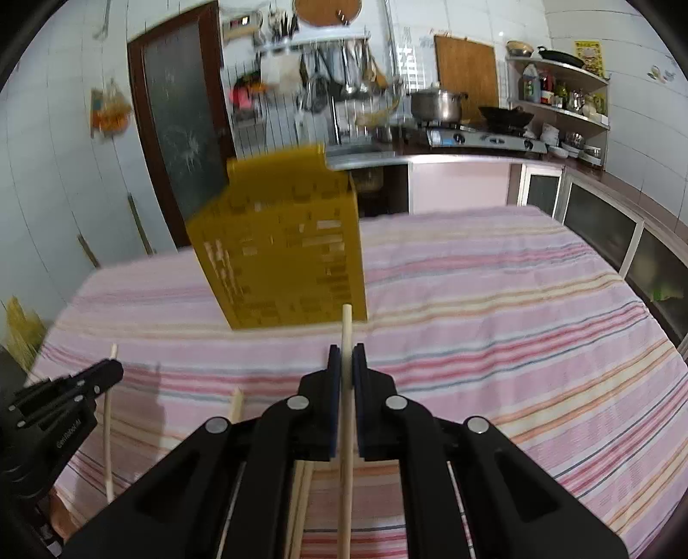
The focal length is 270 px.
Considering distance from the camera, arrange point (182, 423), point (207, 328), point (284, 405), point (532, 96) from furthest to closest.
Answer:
1. point (532, 96)
2. point (207, 328)
3. point (182, 423)
4. point (284, 405)

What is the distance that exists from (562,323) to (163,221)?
1.993 metres

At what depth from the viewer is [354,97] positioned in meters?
1.104

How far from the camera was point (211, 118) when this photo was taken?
1.155 metres

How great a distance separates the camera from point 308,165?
0.811 feet

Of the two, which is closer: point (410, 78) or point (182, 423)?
point (182, 423)

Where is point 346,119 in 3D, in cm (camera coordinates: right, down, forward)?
(0.8, -85.8, 120.5)

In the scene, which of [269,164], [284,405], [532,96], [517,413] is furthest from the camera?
[532,96]

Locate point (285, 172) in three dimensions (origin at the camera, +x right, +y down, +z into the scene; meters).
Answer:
(-0.060, -0.112, 0.249)

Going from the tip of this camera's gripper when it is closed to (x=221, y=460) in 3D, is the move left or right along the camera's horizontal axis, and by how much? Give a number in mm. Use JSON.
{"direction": "left", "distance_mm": 32}

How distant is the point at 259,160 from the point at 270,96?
127.5 cm

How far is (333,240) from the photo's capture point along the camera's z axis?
0.215 m

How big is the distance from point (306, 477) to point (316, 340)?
0.129 m

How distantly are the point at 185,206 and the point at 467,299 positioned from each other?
68.95 inches

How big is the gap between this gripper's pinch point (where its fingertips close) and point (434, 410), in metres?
0.101

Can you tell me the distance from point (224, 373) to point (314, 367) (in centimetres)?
8.9

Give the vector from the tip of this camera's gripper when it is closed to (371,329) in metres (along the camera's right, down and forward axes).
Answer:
(0.025, 0.008, 0.122)

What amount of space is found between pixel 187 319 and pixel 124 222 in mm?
1637

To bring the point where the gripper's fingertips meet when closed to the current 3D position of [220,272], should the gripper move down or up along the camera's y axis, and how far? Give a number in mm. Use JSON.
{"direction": "up", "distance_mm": 46}

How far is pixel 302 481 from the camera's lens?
0.468 ft

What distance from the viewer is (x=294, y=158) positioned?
24.2cm

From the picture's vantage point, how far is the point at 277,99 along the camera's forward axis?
1.137 meters

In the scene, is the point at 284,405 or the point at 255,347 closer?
the point at 284,405

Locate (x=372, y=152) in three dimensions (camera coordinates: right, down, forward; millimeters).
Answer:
(114, -535, 993)

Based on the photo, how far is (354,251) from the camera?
0.727 feet

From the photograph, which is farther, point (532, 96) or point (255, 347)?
point (532, 96)

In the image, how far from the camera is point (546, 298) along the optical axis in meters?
0.242
